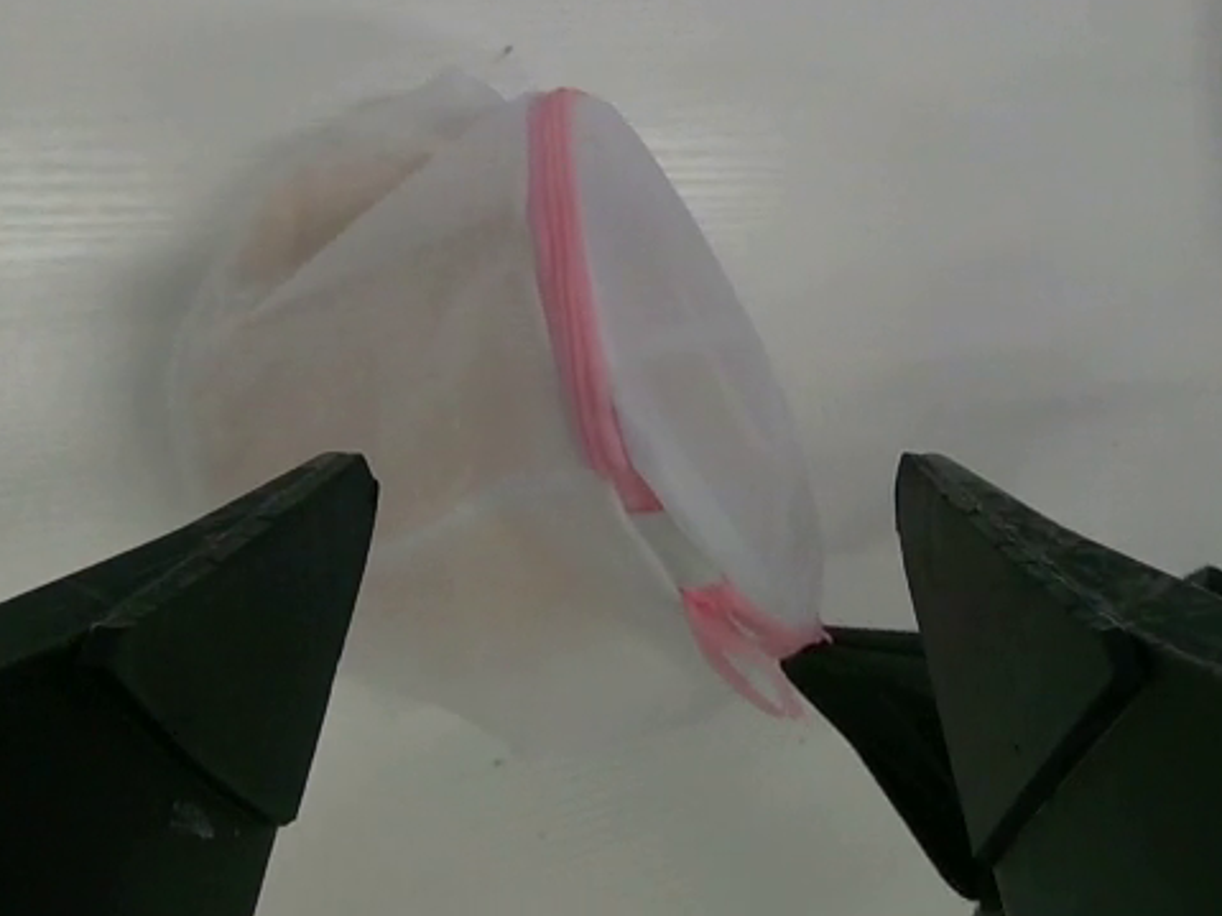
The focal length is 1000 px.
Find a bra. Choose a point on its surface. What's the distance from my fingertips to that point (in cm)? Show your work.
Where the fingertips would meet: at (631, 470), depth: about 14.9 cm
Bra: at (297, 297), depth: about 30.3 cm
Forward = object depth - fingertip depth = 30.3 - 14.9 = 15.4 cm
Right of the fingertips: about -10.8 cm
Down from the fingertips: about -3.6 cm
Straight-line distance = sqrt(forward^2 + right^2 + down^2) = sqrt(15.4^2 + (-10.8)^2 + (-3.6)^2) = 19.2 cm
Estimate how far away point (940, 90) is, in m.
0.408
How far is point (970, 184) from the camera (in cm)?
42.0
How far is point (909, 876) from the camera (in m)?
0.440
